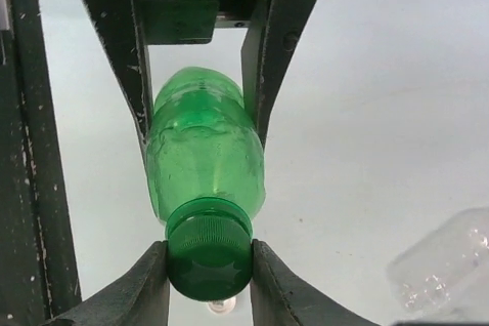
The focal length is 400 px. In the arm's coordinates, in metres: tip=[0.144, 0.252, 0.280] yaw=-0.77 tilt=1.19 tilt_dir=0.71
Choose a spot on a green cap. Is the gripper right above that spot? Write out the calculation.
Green cap: at (207, 231)
Spot straight below the gripper: (210, 248)
Offset right in the picture ≈ -0.003 m
Offset up in the picture ≈ 0.004 m
Picture right, in the arm's axes = (cos(yaw), sin(yaw)) = (cos(-0.77), sin(-0.77)) = (0.718, -0.696)
Picture up, in the arm's axes = (-sin(yaw), cos(yaw)) = (0.696, 0.718)
Move = offset right × picture right + offset up × picture up = -0.003 × (0.718, -0.696) + 0.004 × (0.696, 0.718) = (0.001, 0.005) m
Target = tip + move = (0.144, 0.252) + (0.001, 0.005) = (0.145, 0.257) m
Length of the move = √(0.001² + 0.005²) = 0.005 m
Lined up (within 0.02 m)? 0.005 < 0.02, so yes
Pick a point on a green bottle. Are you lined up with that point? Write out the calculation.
Green bottle: at (205, 150)
Spot straight below the gripper: (210, 248)
Offset right in the picture ≈ -0.001 m
Offset up in the picture ≈ 0.042 m
Picture right, in the arm's axes = (cos(yaw), sin(yaw)) = (cos(-0.77), sin(-0.77)) = (0.718, -0.696)
Picture up, in the arm's axes = (-sin(yaw), cos(yaw)) = (0.696, 0.718)
Move = offset right × picture right + offset up × picture up = -0.001 × (0.718, -0.696) + 0.042 × (0.696, 0.718) = (0.029, 0.031) m
Target = tip + move = (0.144, 0.252) + (0.029, 0.031) = (0.173, 0.283) m
Length of the move = √(0.029² + 0.031²) = 0.042 m
Lined up (within 0.02 m)? 0.042 ≥ 0.02, so no
